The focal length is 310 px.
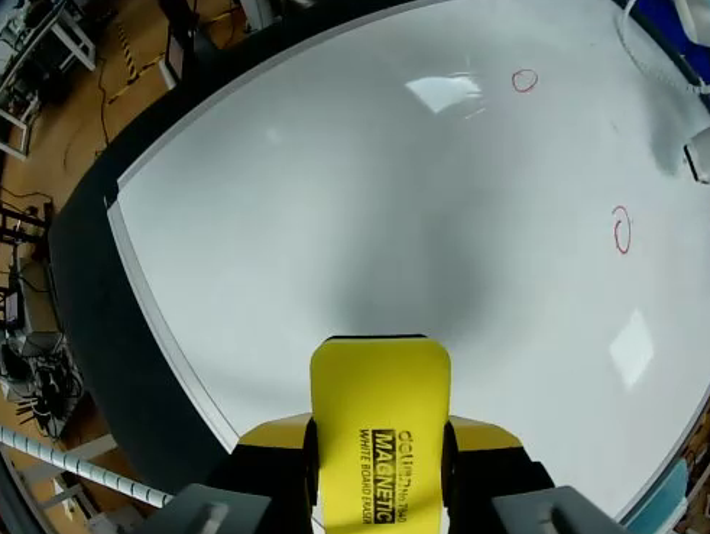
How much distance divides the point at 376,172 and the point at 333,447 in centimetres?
17.2

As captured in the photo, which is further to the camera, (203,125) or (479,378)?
(203,125)

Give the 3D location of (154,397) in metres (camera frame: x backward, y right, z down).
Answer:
(-0.191, -0.166, 0.100)

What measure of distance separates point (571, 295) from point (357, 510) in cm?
20.0

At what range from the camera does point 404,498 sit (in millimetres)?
83

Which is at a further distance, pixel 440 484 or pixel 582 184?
pixel 582 184

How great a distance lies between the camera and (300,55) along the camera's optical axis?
228 millimetres

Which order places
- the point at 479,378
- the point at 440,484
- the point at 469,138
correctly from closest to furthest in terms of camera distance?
the point at 440,484, the point at 479,378, the point at 469,138

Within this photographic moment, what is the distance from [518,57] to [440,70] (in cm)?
9.6

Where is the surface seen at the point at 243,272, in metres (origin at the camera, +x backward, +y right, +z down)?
(-0.199, -0.076, 0.003)

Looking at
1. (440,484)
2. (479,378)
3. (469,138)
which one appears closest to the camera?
(440,484)

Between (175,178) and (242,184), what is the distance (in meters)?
0.07

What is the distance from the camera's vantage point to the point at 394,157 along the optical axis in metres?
0.20

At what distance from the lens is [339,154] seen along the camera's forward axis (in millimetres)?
208

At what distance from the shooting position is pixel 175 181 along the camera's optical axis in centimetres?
21.5

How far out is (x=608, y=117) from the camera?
0.671ft

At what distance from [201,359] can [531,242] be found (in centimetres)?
25.0

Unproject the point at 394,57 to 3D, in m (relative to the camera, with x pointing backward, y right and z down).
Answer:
(-0.222, 0.030, -0.186)

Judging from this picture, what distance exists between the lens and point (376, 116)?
21.2cm

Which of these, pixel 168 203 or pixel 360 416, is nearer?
pixel 360 416

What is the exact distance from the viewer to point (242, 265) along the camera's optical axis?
0.20m

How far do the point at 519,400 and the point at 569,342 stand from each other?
57mm

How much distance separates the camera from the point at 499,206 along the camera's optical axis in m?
0.20
